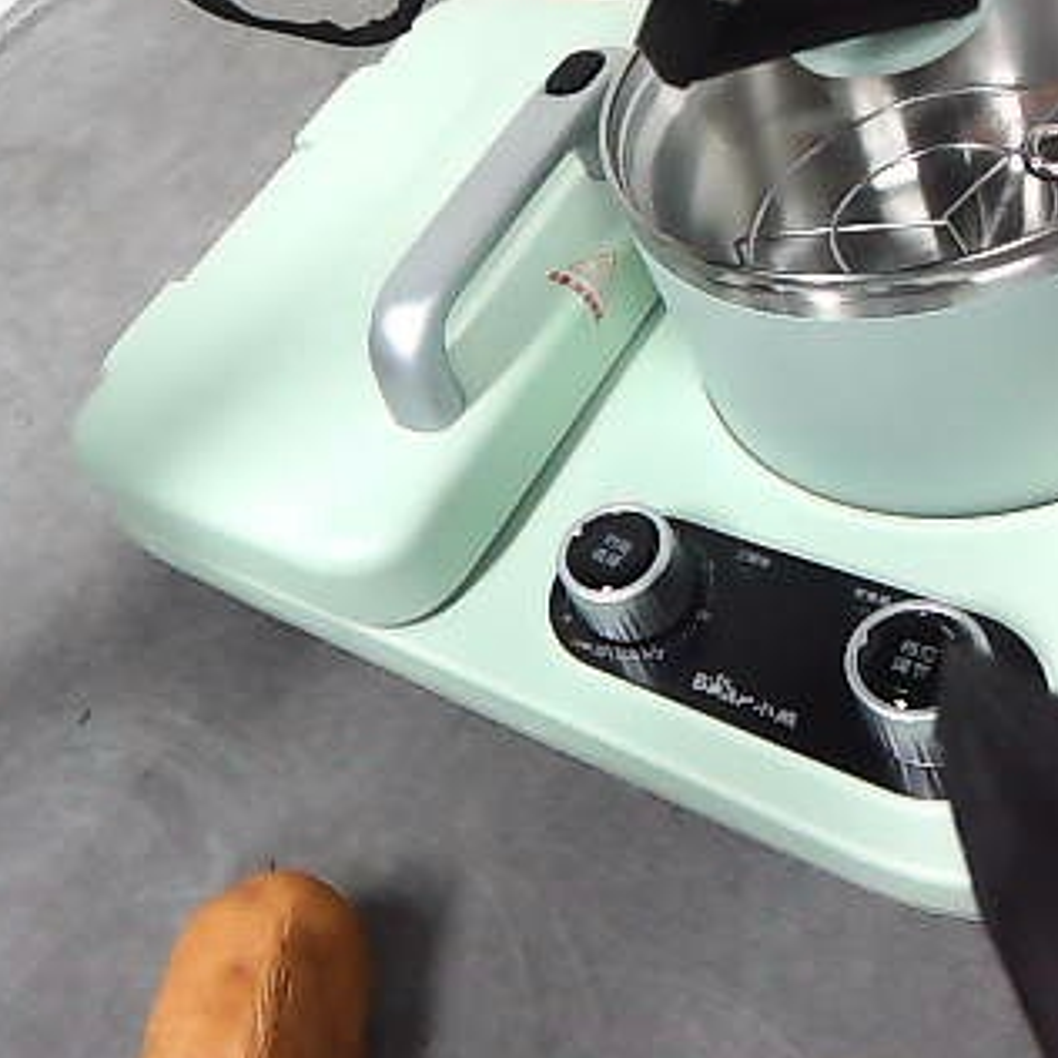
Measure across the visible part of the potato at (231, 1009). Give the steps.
True size ≈ 5.6 cm
Edges: (155, 1009), (366, 1009)
Size in pixels = 366 - 155 = 211 px
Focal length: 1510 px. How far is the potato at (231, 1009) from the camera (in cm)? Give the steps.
Distance from the camera = focal length · true size / size in pixels = 1510 · 5.6 / 211 = 40.1 cm
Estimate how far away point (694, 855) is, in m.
0.42
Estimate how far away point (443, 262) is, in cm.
43.6
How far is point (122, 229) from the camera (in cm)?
76.5
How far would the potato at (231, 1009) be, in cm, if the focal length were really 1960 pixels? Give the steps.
Distance from the camera = focal length · true size / size in pixels = 1960 · 5.6 / 211 = 52.0 cm
